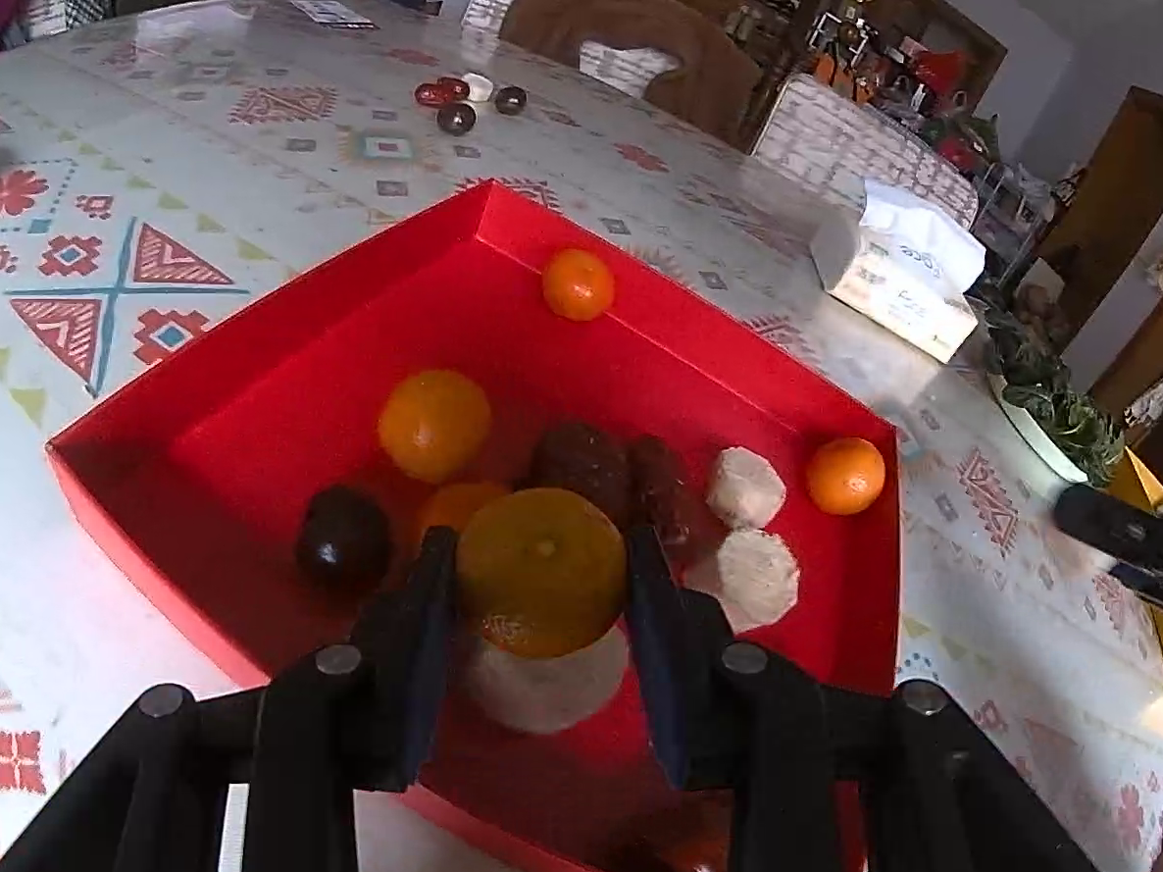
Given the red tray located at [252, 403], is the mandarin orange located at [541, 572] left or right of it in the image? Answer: Right.
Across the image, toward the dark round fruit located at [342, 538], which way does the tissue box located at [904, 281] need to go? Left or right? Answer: Left.
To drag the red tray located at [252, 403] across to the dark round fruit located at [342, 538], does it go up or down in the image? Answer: Down.
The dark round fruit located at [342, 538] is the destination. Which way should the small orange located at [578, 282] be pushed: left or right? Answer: Left.
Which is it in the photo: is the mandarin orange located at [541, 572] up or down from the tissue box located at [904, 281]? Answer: Down.
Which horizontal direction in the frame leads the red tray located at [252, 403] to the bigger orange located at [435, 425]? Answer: Right.
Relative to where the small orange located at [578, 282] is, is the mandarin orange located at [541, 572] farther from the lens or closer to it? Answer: Closer.
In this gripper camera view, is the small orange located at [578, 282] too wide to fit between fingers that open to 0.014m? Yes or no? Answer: Yes.
